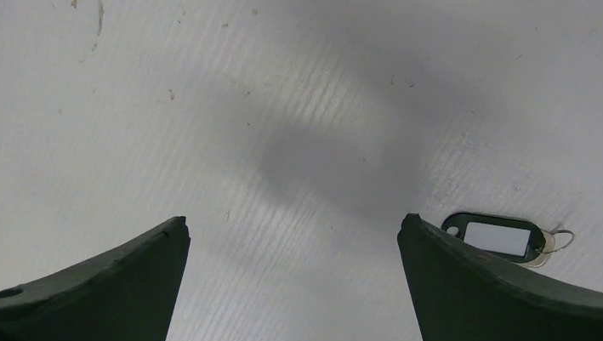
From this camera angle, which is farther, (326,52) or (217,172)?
(217,172)

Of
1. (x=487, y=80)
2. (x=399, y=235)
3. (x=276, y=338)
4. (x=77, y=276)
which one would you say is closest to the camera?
(x=77, y=276)

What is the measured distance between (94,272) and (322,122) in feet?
0.424

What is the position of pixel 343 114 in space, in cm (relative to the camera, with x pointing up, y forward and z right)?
(2.8, 18.7, 2.1)

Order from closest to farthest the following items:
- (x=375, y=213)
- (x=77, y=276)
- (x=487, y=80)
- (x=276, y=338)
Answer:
1. (x=77, y=276)
2. (x=487, y=80)
3. (x=375, y=213)
4. (x=276, y=338)

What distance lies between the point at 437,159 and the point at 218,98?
118 millimetres

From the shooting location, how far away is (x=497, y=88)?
0.174 meters

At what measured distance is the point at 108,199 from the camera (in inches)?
8.63

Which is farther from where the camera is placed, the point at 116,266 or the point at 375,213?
the point at 375,213

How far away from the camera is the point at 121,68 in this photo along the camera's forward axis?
201 mm

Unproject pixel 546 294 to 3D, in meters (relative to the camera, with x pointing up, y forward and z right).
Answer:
(-0.024, 0.071, 0.048)

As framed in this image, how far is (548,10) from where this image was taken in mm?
164

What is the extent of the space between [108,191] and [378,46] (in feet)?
0.572

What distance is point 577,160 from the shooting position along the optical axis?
0.175 meters

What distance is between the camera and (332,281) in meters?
0.208

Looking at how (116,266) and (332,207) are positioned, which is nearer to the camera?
(116,266)

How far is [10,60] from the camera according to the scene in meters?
0.210

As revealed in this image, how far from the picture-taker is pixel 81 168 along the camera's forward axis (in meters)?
0.218

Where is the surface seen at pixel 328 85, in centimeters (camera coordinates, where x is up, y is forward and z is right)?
(4.3, 18.6, 1.4)

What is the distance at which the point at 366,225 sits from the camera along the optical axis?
198 millimetres

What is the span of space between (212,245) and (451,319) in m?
0.148

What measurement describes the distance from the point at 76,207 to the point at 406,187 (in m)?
0.198

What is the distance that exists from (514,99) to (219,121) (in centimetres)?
14.6
